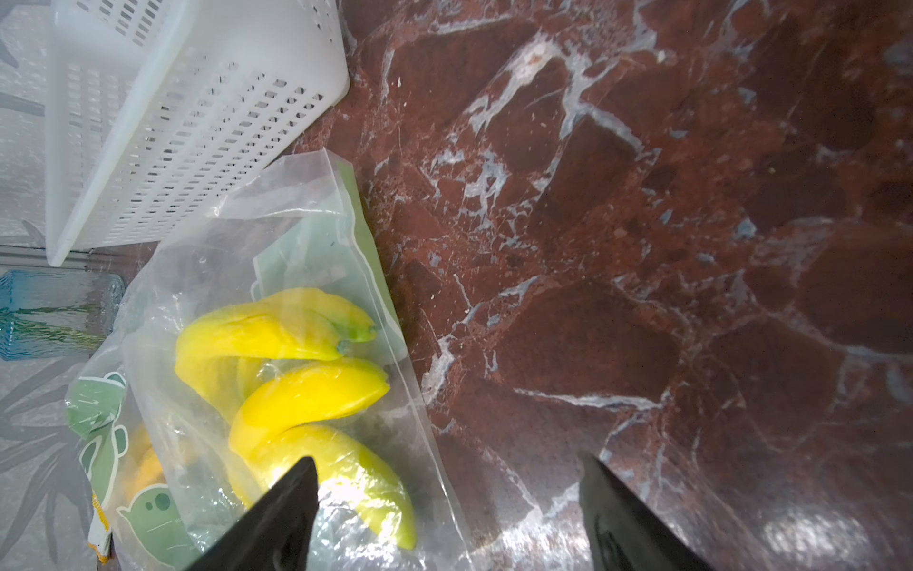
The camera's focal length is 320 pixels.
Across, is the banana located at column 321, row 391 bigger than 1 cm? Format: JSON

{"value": true}

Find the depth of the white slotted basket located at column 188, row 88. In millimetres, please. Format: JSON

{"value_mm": 164}

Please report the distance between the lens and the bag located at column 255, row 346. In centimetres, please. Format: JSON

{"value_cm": 18.1}

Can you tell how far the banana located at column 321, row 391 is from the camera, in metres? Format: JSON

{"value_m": 0.170}

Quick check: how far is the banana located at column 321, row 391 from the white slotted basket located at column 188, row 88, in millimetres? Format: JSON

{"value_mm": 161}

